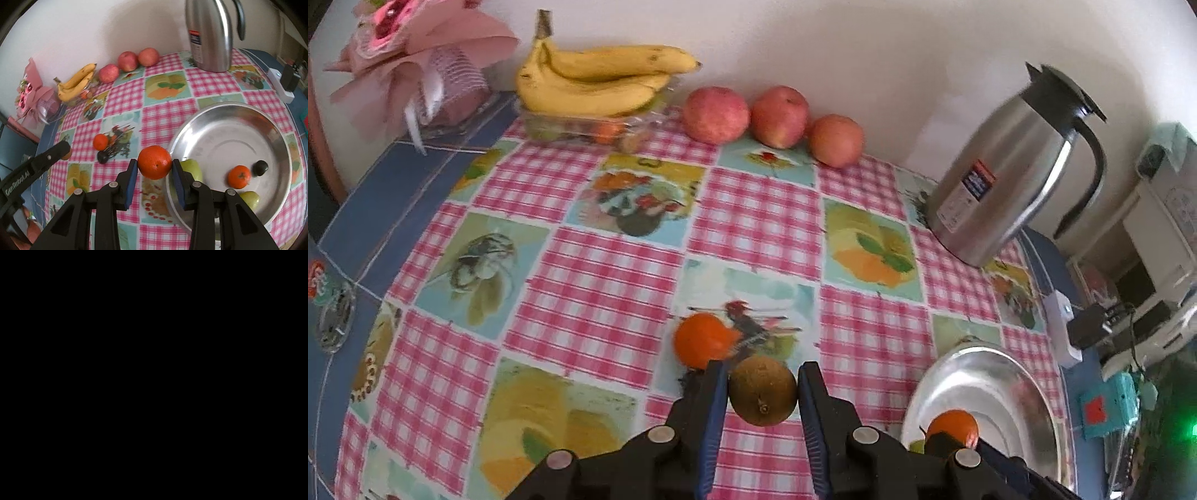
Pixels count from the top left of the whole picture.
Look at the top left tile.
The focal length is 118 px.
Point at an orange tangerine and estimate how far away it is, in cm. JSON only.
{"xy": [155, 162], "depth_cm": 11.2}
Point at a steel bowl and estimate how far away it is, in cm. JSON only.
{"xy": [221, 119], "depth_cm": 19.0}
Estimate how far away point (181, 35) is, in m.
0.304
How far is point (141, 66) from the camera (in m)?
0.379
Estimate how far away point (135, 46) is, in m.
0.344
